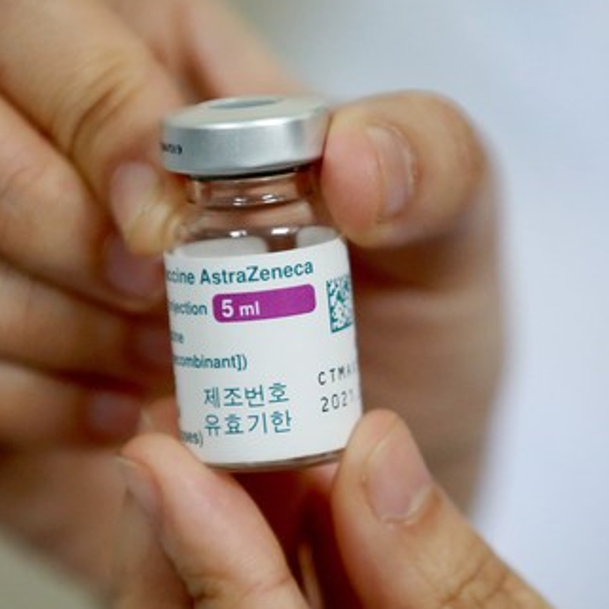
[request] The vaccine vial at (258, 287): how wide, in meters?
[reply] approximately 0.022 meters
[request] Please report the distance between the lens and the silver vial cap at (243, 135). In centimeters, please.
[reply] approximately 27.8 centimeters
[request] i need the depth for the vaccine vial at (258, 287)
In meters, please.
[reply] approximately 0.279 meters
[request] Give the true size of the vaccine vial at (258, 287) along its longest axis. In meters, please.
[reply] approximately 0.045 meters
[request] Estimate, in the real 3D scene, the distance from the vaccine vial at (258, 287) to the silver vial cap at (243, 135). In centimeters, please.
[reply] approximately 1.8 centimeters
